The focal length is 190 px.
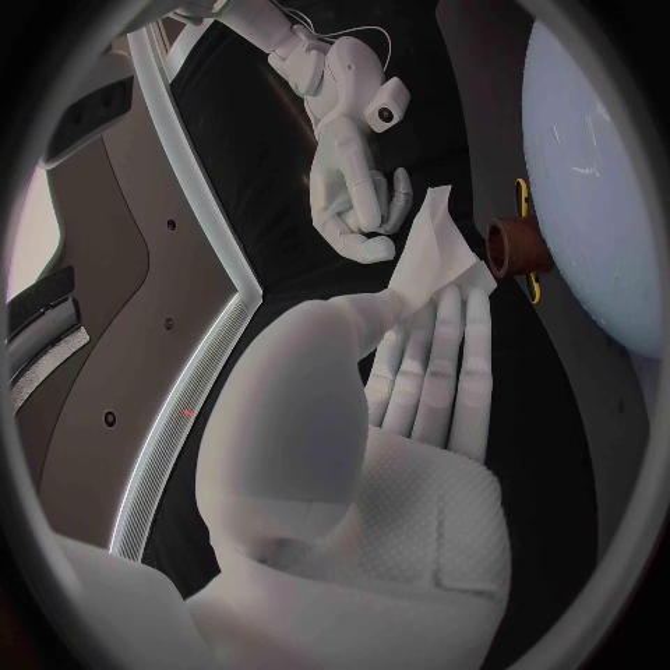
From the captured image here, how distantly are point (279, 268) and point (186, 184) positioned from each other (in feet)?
2.92

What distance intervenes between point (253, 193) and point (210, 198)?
39.1 cm

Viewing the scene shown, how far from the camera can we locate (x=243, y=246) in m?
1.35

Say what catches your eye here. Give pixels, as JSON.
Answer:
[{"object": "mask", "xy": [436, 250]}, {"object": "yellow-handled scissors", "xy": [522, 208]}]

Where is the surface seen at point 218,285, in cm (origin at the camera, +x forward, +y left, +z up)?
(120.0, 85.8, 29.4)

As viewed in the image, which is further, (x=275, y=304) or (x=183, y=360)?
(x=275, y=304)

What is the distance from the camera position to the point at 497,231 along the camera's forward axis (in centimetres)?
24.0

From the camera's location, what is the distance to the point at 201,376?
42.41 inches

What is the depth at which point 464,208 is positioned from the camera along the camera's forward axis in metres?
0.80

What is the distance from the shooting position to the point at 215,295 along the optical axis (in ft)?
3.87

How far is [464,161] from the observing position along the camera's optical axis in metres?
0.67

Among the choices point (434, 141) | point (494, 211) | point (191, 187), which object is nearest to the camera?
point (494, 211)

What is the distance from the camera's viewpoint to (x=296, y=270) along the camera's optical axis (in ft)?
4.40

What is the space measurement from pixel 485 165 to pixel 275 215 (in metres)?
1.16

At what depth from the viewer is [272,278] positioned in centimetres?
145.9

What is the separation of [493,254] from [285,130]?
1113 mm

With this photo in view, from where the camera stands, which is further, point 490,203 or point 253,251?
point 253,251

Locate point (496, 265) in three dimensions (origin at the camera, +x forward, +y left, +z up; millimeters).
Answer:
(257, -282, 99)
